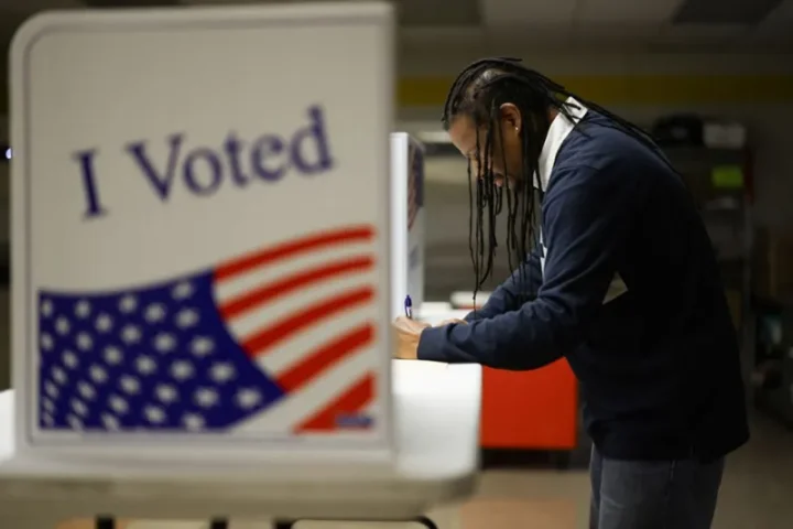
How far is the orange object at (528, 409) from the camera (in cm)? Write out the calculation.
Edges: (481, 404), (577, 404)
Physical span ≈ 30.0 cm
Span in the image = 577 - 481 = 96 px
Focal length ≈ 2010 px
Depth = focal length × physical span / span in the image = 2010 × 30.0 / 96 = 628.1 cm
